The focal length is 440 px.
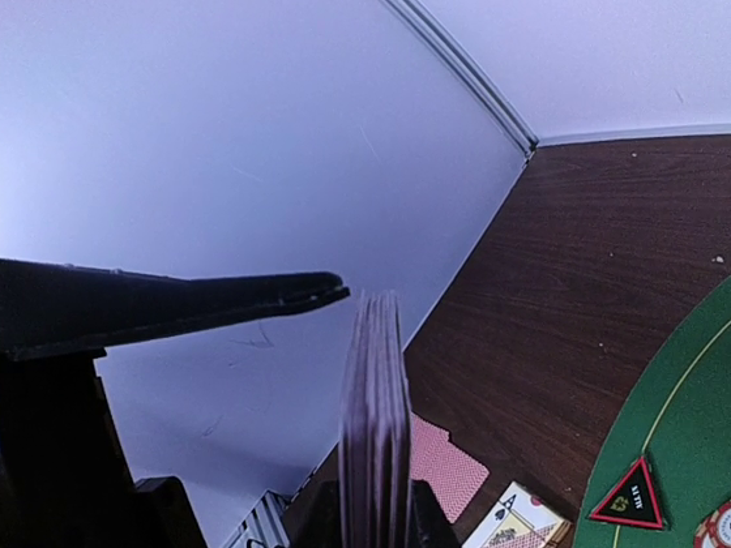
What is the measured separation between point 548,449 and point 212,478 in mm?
490

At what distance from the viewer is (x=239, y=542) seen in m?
0.599

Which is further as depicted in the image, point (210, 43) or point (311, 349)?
point (311, 349)

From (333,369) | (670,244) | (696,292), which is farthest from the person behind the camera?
(333,369)

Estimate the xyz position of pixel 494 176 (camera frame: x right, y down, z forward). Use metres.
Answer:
(0.214, -0.162, 0.707)

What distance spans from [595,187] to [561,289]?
0.509ft

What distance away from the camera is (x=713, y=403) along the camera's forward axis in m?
0.256

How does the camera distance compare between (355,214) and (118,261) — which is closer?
(118,261)

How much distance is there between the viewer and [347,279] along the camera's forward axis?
632 millimetres

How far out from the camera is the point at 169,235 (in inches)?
20.65

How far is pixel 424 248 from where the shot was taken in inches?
26.43

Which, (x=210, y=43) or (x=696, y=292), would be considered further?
(x=210, y=43)

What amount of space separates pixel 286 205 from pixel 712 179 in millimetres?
521

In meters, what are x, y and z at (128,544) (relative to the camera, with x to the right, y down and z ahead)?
(-0.066, 0.076, 0.096)

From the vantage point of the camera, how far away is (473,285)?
58.8cm

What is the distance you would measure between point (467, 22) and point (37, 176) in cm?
62.9

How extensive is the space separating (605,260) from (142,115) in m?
0.572

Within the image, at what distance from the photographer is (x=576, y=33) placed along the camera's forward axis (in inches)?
17.96

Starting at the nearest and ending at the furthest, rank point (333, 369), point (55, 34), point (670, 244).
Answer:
point (670, 244) → point (55, 34) → point (333, 369)

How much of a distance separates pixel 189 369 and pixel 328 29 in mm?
512

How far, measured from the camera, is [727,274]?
0.990 ft

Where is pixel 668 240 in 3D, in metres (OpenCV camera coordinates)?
(0.307, -0.032, 0.375)

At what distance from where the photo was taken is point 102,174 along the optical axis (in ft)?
1.563
